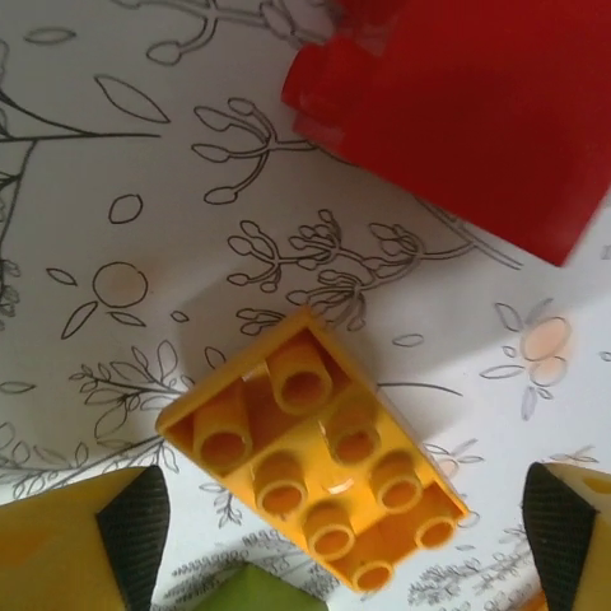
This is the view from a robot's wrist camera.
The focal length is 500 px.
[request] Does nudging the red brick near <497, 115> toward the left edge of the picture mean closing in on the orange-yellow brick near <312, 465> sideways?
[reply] yes
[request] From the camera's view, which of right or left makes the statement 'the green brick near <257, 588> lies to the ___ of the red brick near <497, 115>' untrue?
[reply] right
